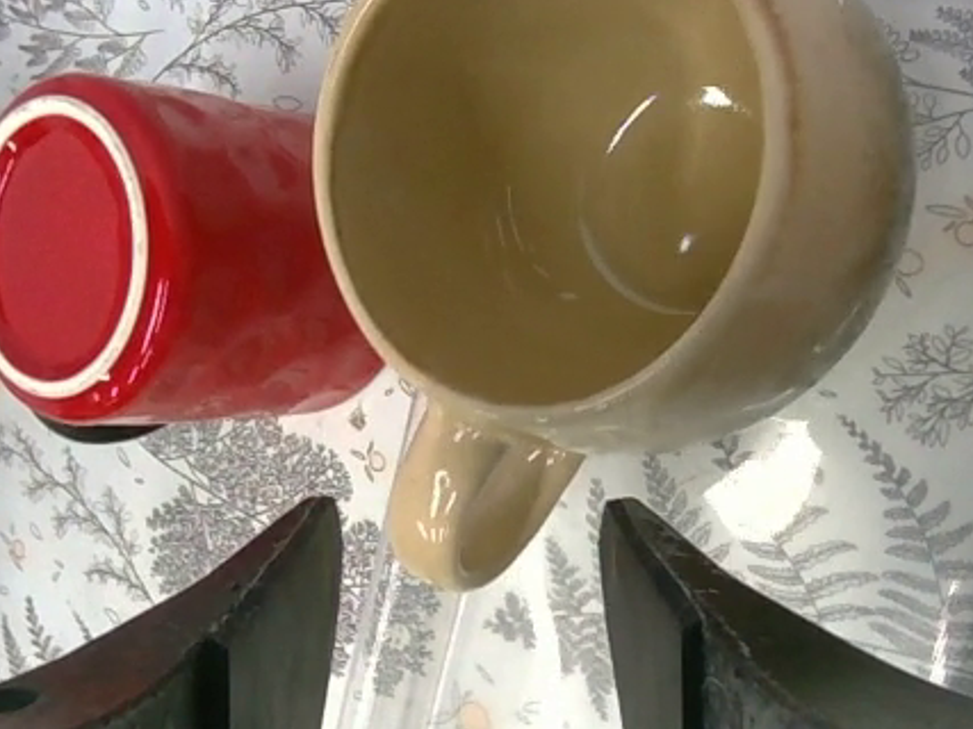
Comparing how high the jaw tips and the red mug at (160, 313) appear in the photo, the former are lower.
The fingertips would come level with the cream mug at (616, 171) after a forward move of 9.7 cm.
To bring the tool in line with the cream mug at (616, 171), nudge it right.
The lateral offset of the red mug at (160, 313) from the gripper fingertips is 6.7 cm to the left.
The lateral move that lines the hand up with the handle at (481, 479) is 0.2 cm to the right.
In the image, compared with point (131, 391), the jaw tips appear lower.
